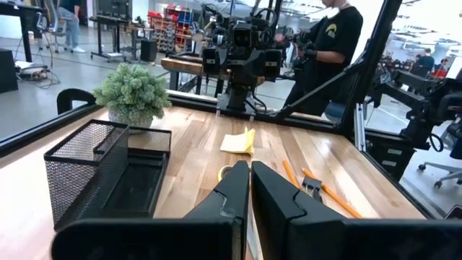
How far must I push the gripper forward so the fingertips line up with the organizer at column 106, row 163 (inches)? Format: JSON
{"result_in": 5.6}
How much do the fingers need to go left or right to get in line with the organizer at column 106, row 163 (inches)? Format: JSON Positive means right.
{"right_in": -6.2}
